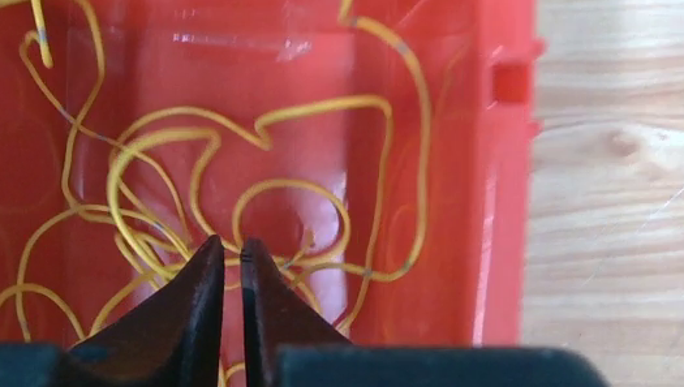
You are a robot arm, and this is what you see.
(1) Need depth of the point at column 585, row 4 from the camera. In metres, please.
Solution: Roughly 0.18 meters.
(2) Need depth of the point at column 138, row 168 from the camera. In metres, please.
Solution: 0.16 meters.
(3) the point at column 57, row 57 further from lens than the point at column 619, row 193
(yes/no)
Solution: No
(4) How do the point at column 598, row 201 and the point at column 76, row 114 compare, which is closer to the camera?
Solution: The point at column 76, row 114 is nearer.
